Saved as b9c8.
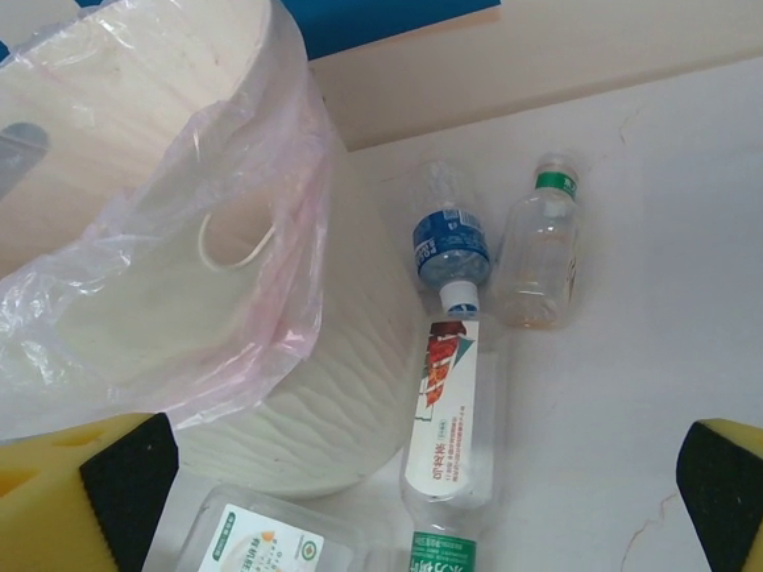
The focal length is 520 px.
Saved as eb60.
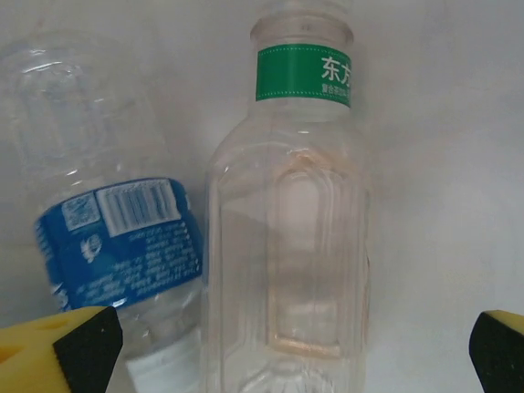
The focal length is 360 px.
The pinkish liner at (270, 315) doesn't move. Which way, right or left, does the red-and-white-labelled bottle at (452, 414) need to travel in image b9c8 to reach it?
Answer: left
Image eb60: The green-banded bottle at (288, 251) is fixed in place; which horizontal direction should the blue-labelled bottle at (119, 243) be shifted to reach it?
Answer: right
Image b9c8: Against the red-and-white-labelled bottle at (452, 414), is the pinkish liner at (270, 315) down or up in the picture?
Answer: up
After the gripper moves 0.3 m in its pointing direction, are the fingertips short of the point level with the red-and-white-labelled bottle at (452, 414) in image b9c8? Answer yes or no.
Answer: no
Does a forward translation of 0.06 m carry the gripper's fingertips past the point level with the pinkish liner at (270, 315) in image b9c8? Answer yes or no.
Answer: no
